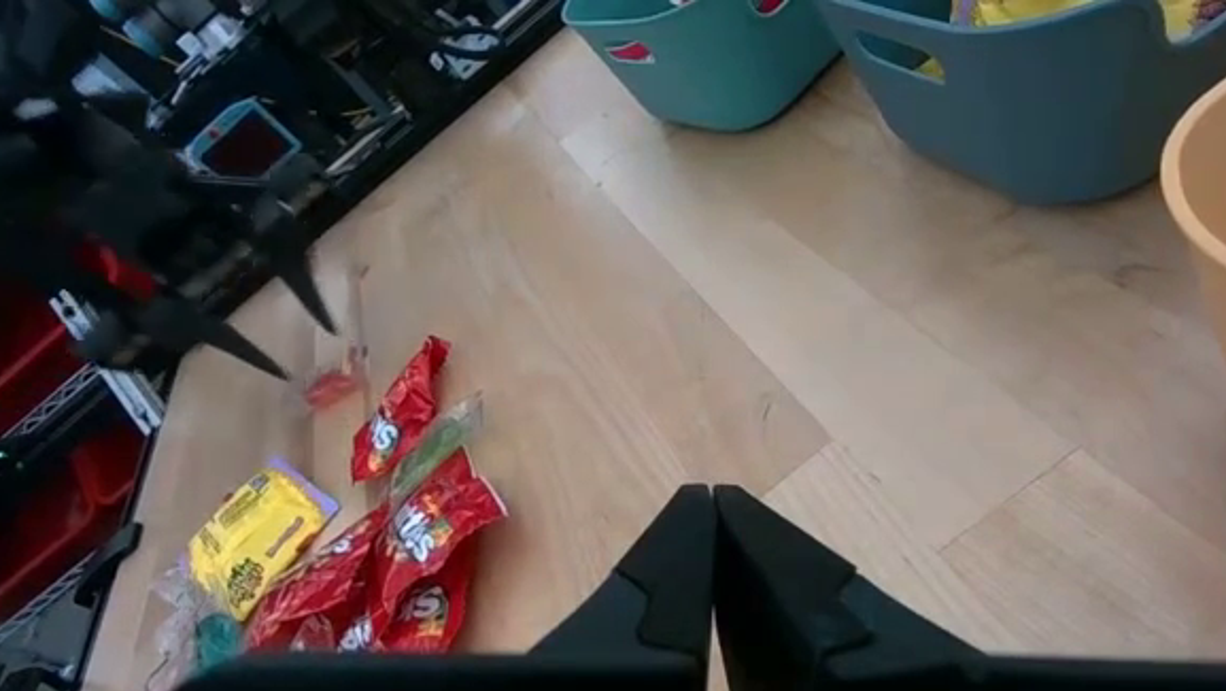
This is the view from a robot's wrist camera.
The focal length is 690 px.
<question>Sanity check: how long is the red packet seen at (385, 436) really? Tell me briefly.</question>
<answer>8.6cm, roughly.</answer>
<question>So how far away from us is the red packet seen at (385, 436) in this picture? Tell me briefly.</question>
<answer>Maybe 36.4cm.</answer>
